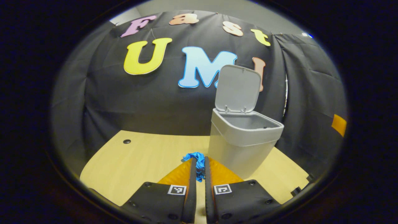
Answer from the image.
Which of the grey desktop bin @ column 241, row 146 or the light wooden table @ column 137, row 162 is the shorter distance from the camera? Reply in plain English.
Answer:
The grey desktop bin is closer to the camera.
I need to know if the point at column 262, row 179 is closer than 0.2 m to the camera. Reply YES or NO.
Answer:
NO
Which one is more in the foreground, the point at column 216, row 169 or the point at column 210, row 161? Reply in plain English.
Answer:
the point at column 216, row 169
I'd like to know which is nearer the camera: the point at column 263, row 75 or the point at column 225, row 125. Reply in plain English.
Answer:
The point at column 225, row 125 is closer.
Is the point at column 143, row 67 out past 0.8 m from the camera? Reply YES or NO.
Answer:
NO
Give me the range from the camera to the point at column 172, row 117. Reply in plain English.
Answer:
Roughly 0.685 m.
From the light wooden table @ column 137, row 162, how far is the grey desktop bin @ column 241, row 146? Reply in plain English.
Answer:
That's roughly 0.493 m.
